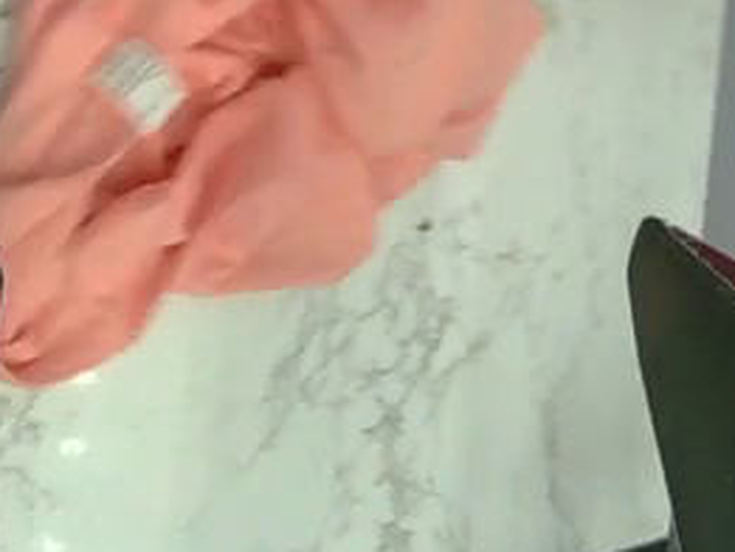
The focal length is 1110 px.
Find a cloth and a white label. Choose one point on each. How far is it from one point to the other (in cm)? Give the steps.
Cloth: at (277, 18), depth ~ 51.2 cm
White label: at (130, 74), depth ~ 44.2 cm
Difference in the image plane ~ 6.3 cm
Depth difference = 51.2 - 44.2 = 7.0 cm
Straight-line distance = sqrt(difference in the image plane**2 + depth difference**2) = sqrt(6.3**2 + 7.0**2) = 9.4 cm
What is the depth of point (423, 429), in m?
0.642
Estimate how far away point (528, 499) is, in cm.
72.5
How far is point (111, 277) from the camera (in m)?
0.457
